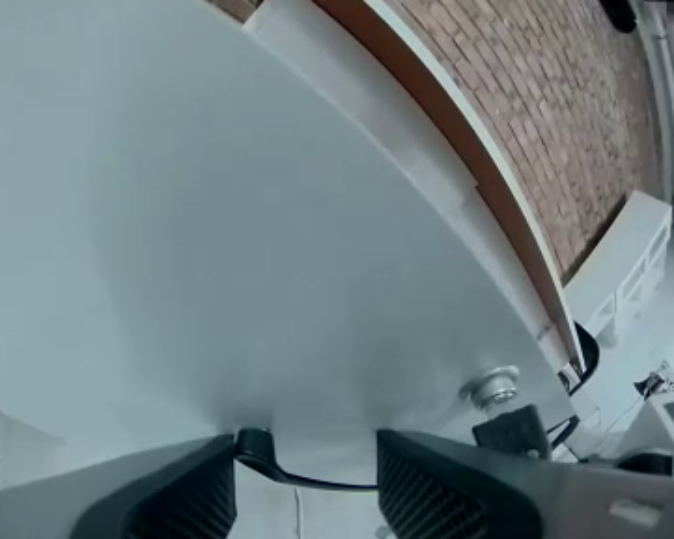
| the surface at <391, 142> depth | 30 centimetres |
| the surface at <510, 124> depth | 95 centimetres |
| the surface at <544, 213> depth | 122 centimetres |
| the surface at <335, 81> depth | 25 centimetres |
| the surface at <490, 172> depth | 31 centimetres |
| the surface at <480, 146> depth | 27 centimetres |
